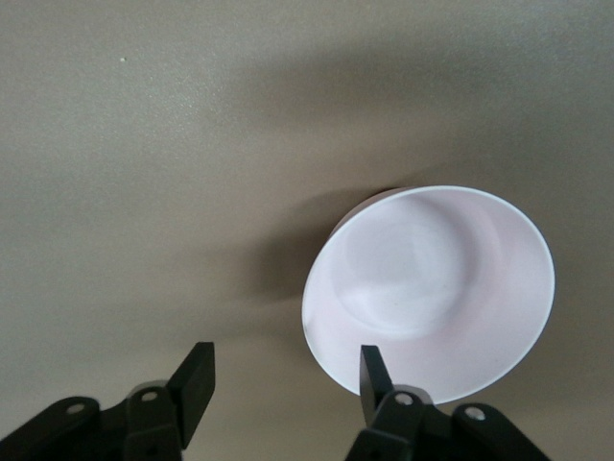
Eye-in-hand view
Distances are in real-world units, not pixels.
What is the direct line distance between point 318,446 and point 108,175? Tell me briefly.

I get 22.0 cm.

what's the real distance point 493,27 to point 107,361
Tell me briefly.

Best guess: 28.2 cm.

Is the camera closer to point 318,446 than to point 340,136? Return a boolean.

false

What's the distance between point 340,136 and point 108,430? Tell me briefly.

Just about 15.2 cm.

